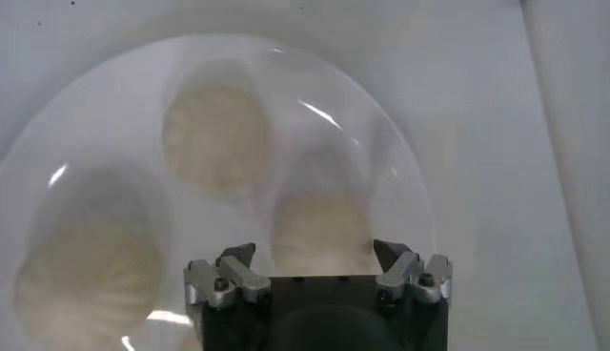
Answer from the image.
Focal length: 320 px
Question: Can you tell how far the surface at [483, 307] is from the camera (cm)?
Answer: The camera is 27.3 centimetres from the surface at [483, 307].

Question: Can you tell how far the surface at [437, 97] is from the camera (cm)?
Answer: The camera is 29.7 centimetres from the surface at [437, 97].

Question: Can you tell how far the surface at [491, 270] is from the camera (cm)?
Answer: The camera is 28.0 centimetres from the surface at [491, 270].

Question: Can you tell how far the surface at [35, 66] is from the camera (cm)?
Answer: The camera is 24.2 centimetres from the surface at [35, 66].

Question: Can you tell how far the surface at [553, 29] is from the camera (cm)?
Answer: The camera is 31.2 centimetres from the surface at [553, 29].

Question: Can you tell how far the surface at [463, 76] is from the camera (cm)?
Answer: The camera is 30.6 centimetres from the surface at [463, 76].

